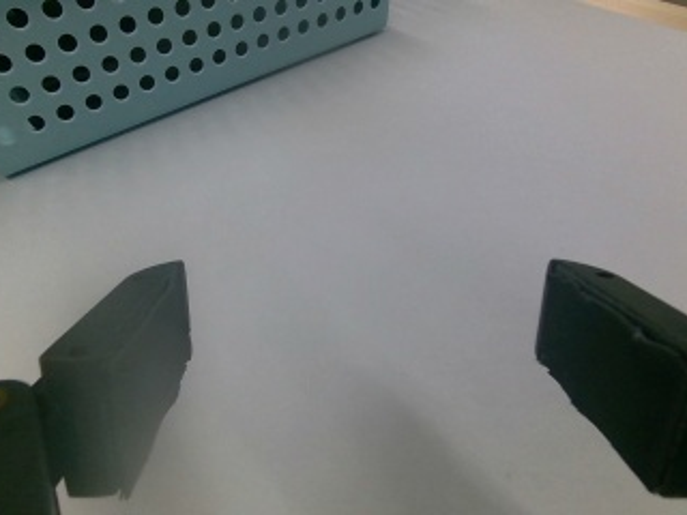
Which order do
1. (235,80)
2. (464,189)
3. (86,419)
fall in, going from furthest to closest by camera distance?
(235,80) → (464,189) → (86,419)

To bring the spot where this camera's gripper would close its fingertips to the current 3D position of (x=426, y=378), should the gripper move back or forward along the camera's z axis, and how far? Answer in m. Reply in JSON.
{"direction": "forward", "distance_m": 0.044}

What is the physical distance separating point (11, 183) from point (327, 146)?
16.5cm

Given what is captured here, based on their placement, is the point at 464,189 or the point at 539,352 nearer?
the point at 539,352

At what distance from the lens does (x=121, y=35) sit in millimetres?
225

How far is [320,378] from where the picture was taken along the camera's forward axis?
158 mm

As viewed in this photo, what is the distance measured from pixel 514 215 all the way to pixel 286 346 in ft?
0.38

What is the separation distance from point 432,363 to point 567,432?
44mm

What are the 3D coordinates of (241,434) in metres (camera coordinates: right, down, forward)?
(-0.032, 0.056, 0.145)

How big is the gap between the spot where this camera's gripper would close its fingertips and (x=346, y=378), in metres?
0.06

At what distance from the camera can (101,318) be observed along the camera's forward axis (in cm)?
7.4

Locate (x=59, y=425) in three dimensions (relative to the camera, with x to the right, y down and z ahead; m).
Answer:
(-0.040, 0.024, 0.064)

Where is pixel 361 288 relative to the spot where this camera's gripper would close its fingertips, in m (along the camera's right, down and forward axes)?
(0.004, 0.006, 0.070)

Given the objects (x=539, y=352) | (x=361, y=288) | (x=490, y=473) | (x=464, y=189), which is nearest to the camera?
(x=539, y=352)

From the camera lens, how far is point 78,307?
0.588ft

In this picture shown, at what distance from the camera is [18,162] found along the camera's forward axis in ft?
0.76

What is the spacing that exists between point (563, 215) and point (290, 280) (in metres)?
0.12

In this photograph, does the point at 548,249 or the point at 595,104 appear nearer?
the point at 548,249

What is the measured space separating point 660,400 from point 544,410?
8.4 centimetres

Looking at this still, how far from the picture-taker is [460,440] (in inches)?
5.63

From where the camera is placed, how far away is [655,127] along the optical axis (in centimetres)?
24.4

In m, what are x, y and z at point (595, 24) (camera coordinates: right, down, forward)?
(0.172, -0.160, 0.326)

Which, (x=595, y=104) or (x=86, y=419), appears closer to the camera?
(x=86, y=419)

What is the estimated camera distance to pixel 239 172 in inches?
9.16

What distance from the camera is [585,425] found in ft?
0.48

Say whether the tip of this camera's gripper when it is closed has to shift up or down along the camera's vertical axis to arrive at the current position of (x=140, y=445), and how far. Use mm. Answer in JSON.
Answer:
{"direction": "down", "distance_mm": 24}
